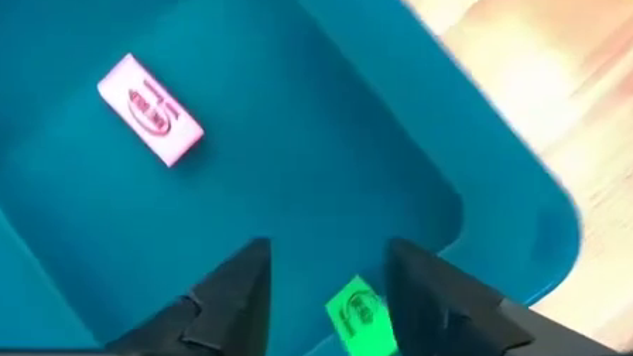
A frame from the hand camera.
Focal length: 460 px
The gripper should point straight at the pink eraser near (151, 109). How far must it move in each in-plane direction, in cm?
Left: 7.1 cm, up: 1.8 cm.
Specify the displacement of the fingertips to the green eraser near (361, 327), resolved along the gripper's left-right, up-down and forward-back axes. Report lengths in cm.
Right: 1.4 cm, down: 4.9 cm, forward: 3.9 cm.
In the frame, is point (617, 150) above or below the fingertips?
Above.
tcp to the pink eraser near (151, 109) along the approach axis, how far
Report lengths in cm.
9.6 cm.
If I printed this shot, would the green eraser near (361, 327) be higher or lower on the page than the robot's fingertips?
Lower.
